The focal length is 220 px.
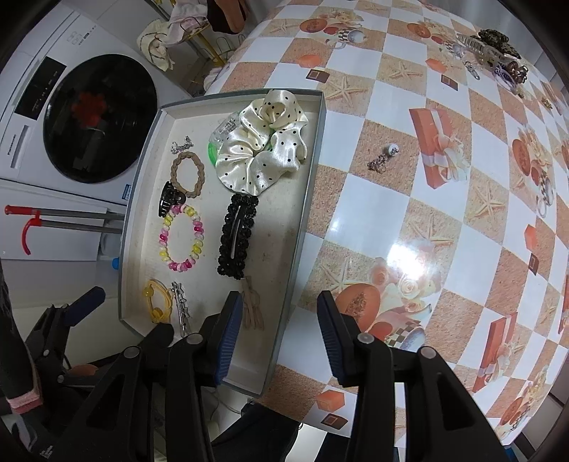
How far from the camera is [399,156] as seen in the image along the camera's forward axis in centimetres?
17.6

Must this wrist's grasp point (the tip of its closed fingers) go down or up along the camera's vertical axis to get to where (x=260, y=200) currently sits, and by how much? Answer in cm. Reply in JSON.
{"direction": "up", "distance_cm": 7.6}

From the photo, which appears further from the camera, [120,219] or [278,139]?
[120,219]

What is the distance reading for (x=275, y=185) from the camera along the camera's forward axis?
7.97 inches

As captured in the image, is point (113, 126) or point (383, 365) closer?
point (383, 365)

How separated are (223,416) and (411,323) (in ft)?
3.521

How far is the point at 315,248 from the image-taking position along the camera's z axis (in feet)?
0.638

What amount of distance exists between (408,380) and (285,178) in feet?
0.609

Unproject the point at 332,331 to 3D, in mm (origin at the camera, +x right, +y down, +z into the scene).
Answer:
(23, 38, 88)

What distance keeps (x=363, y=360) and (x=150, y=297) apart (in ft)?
0.854

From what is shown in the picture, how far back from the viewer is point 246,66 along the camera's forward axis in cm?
22.5

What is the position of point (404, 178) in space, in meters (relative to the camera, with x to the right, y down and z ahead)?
(0.118, -0.060, 0.174)

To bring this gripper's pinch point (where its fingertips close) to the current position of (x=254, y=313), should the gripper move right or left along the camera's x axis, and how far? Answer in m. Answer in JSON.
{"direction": "left", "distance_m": 0.024}

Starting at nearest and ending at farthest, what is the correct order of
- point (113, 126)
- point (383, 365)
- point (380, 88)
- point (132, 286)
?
1. point (383, 365)
2. point (380, 88)
3. point (132, 286)
4. point (113, 126)

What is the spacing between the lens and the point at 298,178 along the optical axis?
19.8 cm

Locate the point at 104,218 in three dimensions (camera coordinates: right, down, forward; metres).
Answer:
(-0.551, -0.077, 0.524)

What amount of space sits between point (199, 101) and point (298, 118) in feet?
0.415

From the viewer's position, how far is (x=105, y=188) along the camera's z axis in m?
0.634

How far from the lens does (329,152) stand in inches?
7.66

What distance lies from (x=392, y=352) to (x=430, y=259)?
133 millimetres

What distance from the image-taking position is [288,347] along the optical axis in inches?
7.71

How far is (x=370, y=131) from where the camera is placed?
0.184 metres

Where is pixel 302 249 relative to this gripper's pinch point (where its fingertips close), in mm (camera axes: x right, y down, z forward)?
(20, -30, 68)

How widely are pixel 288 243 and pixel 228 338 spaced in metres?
0.121

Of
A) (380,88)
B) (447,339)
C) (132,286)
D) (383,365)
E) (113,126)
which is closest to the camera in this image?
(383,365)

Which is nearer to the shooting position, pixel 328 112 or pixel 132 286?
pixel 328 112

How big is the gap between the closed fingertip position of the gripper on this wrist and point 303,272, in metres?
0.071
